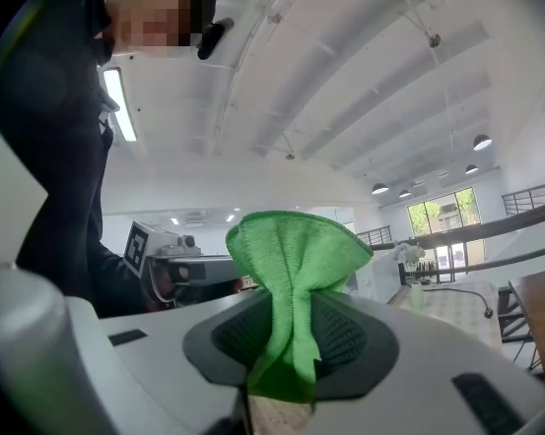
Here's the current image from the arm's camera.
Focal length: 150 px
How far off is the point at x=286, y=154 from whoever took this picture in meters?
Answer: About 3.70 m from the camera.
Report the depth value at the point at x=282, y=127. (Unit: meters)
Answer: I'd say 2.85 m.
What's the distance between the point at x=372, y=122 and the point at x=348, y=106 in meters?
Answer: Estimated: 0.84 m.
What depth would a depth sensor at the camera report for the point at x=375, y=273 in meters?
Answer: 0.55 m.
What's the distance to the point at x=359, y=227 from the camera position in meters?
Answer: I'd estimate 5.03 m.
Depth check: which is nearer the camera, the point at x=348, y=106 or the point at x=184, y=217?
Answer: It looks like the point at x=348, y=106 is nearer.
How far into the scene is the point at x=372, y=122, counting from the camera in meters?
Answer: I'd say 2.74 m.
